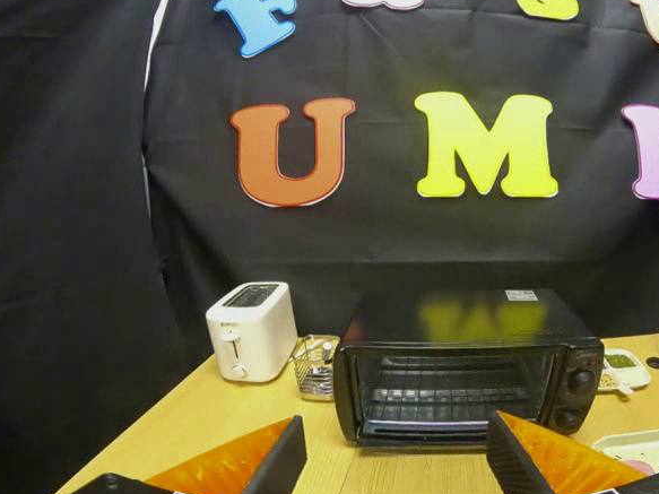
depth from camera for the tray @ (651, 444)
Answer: 0.262 m
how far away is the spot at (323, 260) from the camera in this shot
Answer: 0.803 m
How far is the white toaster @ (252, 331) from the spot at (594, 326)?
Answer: 0.755 m
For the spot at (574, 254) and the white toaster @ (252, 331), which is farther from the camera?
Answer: The spot at (574, 254)
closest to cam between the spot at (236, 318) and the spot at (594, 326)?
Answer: The spot at (236, 318)
